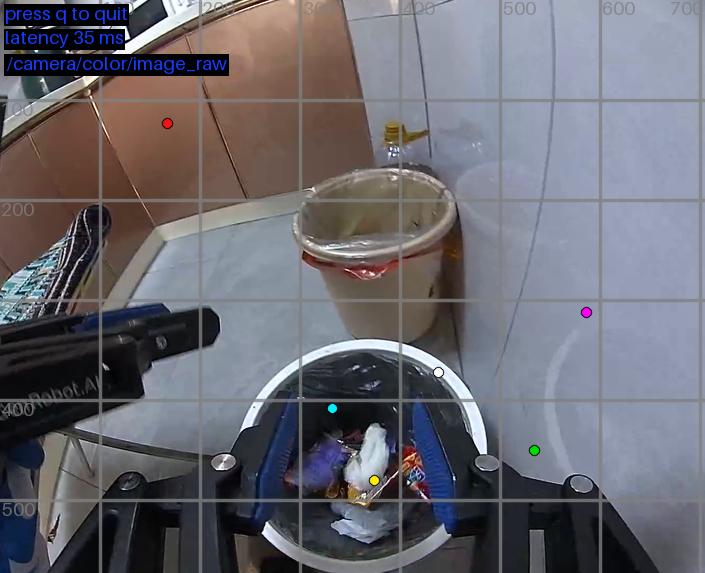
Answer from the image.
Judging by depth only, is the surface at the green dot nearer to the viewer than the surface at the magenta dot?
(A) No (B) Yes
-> A
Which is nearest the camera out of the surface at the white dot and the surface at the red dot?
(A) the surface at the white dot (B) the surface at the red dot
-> A
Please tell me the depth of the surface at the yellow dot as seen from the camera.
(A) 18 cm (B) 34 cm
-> B
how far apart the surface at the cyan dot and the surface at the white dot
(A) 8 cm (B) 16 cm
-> B
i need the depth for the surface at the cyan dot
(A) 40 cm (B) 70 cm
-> A
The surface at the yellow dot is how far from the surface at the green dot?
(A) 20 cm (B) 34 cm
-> A
